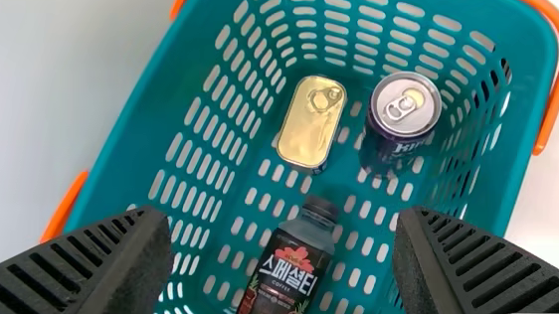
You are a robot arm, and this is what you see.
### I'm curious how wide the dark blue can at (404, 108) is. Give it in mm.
Roughly 52 millimetres.

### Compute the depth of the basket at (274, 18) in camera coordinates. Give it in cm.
Roughly 38.0 centimetres.

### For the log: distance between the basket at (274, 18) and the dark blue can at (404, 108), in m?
Roughly 0.169 metres.

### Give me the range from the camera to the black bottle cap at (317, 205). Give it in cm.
Roughly 38.9 centimetres.

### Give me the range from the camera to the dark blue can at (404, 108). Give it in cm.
Roughly 30.4 centimetres.

